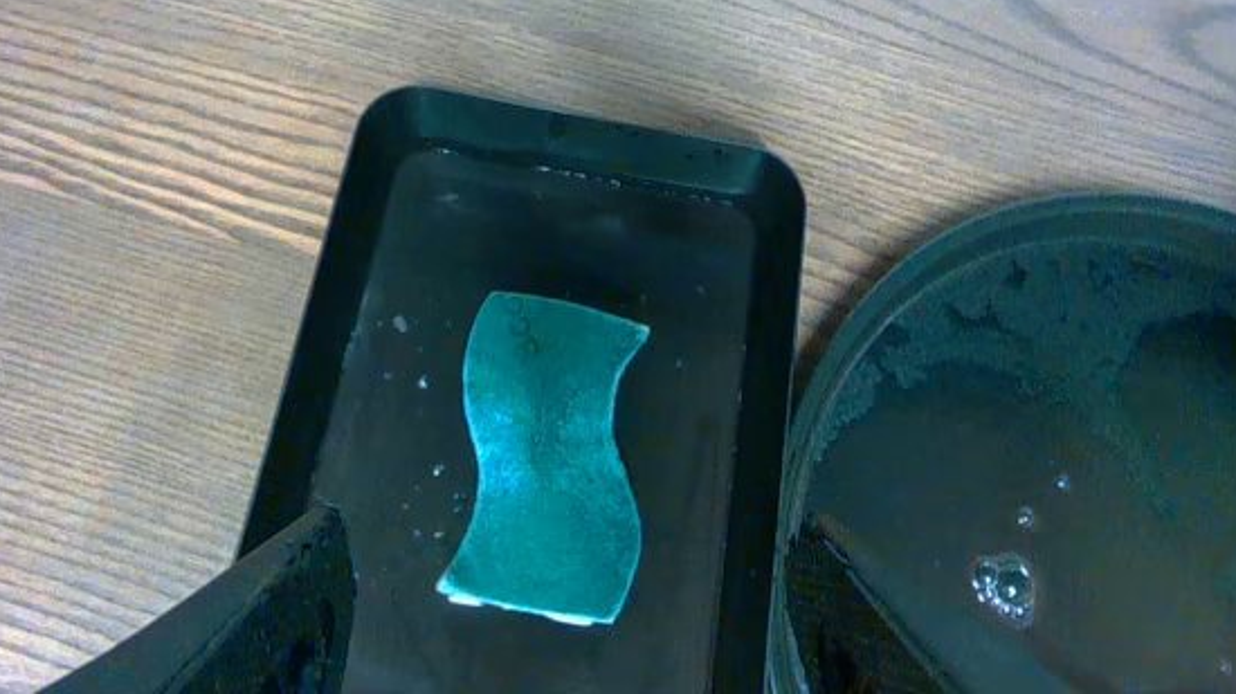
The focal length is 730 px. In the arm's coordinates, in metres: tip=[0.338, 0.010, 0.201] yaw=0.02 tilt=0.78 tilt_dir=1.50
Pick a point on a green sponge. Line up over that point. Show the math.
Green sponge: at (549, 555)
Where the gripper would land: (525, 536)
Error right in the picture ≈ 0.008 m
Error up in the picture ≈ -0.006 m
Picture right, in the arm's axes = (cos(yaw), sin(yaw)) = (cos(0.02), sin(0.02)) = (1.000, 0.020)
Picture up, in the arm's axes = (-sin(yaw), cos(yaw)) = (-0.020, 1.000)
Move = error right × picture right + error up × picture up = 0.008 × (1.000, 0.020) + (-0.006) × (-0.020, 1.000) = (0.008, -0.006) m
New position = tip + move = (0.338, 0.010) + (0.008, -0.006) = (0.346, 0.004) m
Length of the move = √(0.008² + (-0.006)²) = 0.010 m
Lined up before moving (within 0.02 m)? 0.010 < 0.02, so yes
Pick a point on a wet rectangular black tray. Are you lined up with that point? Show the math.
Wet rectangular black tray: at (634, 221)
Where the gripper would land: (525, 536)
Error right in the picture ≈ 0.046 m
Error up in the picture ≈ 0.137 m
Picture right, in the arm's axes = (cos(yaw), sin(yaw)) = (cos(0.02), sin(0.02)) = (1.000, 0.020)
Picture up, in the arm's axes = (-sin(yaw), cos(yaw)) = (-0.020, 1.000)
Move = error right × picture right + error up × picture up = 0.046 × (1.000, 0.020) + 0.137 × (-0.020, 1.000) = (0.043, 0.138) m
New position = tip + move = (0.338, 0.010) + (0.043, 0.138) = (0.381, 0.148) m
Length of the move = √(0.043² + 0.138²) = 0.145 m
Lined up (within 0.02 m)? 0.145 ≥ 0.02, so no
